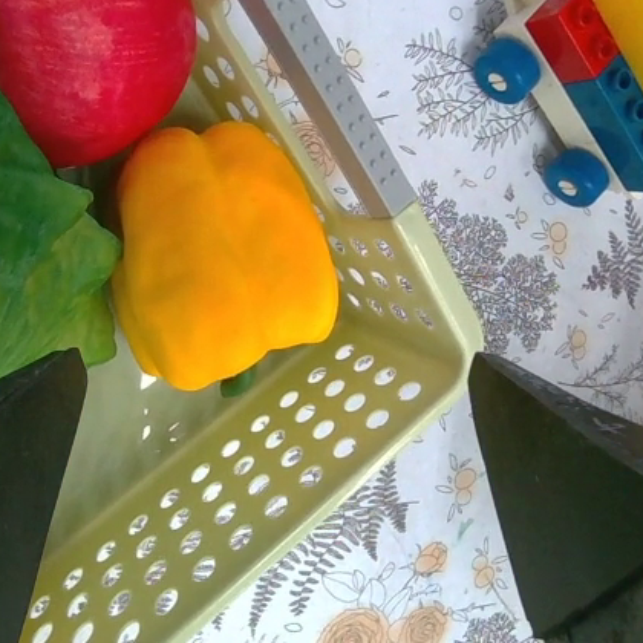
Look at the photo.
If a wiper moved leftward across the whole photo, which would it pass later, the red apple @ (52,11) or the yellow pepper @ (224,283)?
The red apple
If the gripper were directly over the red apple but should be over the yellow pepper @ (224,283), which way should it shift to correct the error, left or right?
Right
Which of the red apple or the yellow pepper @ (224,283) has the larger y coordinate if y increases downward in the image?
The yellow pepper
